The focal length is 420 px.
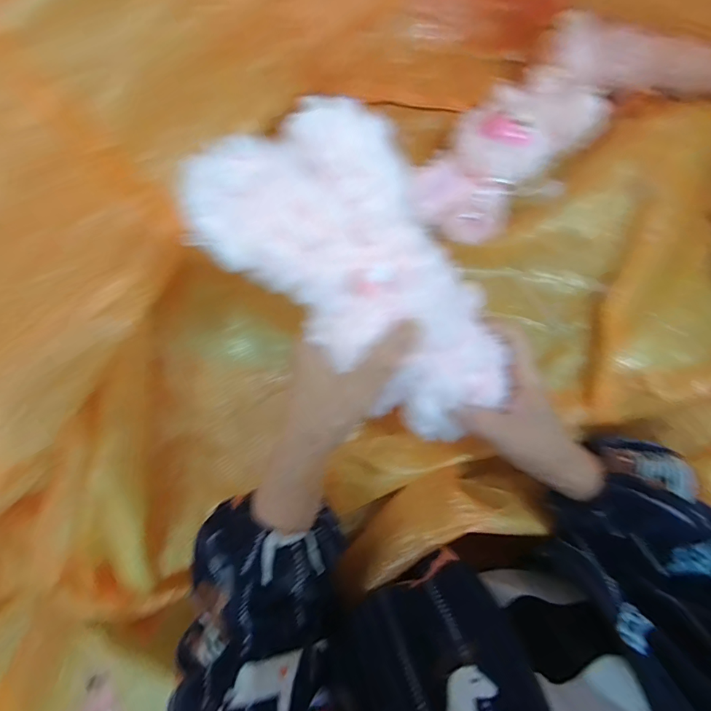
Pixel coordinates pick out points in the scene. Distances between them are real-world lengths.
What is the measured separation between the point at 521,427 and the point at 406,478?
0.110 metres

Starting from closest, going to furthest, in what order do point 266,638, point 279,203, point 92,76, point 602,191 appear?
point 279,203
point 92,76
point 266,638
point 602,191

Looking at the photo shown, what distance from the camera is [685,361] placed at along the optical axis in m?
0.396

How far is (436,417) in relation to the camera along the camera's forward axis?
283 millimetres

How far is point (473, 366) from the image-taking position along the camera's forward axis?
0.892 ft

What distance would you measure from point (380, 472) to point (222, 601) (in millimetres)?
149

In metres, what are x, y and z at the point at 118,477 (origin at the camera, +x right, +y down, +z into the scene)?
(-0.192, 0.099, 0.341)

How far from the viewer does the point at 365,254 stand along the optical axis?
0.739ft

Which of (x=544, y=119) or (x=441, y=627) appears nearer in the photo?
(x=441, y=627)

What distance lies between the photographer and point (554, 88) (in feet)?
1.460

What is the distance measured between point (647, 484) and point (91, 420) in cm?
41.0

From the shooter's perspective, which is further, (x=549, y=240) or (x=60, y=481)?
(x=549, y=240)

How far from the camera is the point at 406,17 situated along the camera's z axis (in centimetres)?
52.1

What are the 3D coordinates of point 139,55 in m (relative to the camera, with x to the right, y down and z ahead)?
(-0.122, -0.170, 0.238)

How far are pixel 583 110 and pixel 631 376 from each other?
27.5cm

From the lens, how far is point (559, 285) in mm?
422

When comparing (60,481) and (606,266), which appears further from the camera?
(606,266)

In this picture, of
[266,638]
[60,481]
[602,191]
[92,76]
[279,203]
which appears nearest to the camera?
[279,203]

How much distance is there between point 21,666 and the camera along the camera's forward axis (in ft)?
1.948

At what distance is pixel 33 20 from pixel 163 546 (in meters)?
0.356

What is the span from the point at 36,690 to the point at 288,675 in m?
0.620

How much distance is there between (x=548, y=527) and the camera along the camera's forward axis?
0.332 m

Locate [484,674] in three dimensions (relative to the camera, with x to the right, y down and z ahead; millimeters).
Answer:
(66, 164, 216)
